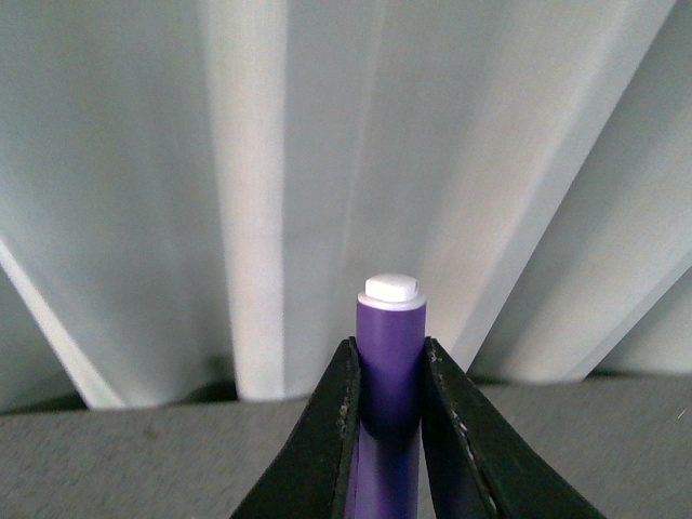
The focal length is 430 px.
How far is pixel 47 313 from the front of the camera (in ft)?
0.952

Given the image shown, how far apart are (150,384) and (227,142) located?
0.277 m

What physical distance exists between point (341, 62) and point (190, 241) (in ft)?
0.548

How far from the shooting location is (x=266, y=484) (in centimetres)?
6.0

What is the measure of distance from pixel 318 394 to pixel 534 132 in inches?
8.66

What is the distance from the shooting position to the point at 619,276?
36.9 cm

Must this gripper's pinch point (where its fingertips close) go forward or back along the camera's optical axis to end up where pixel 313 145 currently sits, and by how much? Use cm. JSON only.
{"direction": "forward", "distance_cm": 13.7}

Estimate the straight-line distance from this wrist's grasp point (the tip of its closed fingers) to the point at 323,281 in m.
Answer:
0.239

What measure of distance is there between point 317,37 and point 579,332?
38.1 centimetres

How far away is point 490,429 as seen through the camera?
0.070 metres

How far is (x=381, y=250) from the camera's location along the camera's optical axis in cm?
34.7

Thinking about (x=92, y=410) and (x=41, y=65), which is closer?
(x=41, y=65)

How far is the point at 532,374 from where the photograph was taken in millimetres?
448

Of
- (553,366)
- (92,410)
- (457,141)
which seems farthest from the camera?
(553,366)

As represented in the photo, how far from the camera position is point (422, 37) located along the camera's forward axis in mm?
233

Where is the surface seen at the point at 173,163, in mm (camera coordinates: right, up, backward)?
(-104, 61, -259)

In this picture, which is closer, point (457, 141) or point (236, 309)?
point (457, 141)

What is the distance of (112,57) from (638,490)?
506 millimetres

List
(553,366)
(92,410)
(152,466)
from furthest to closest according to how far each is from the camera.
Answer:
(553,366), (92,410), (152,466)

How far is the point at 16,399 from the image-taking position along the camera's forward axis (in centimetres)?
38.7

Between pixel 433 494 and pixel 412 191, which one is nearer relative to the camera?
pixel 433 494

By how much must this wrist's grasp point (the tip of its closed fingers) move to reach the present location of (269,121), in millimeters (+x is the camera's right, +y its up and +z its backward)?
(-46, 91, -105)

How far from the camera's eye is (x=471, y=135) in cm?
26.8

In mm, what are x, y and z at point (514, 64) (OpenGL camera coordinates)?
(90, 107, -228)

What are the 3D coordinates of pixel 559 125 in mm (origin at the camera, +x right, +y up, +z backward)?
(118, 77, -236)

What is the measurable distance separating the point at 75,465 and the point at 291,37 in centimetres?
36.7

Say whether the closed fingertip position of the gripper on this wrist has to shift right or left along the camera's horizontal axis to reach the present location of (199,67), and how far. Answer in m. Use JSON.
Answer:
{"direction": "left", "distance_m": 0.079}
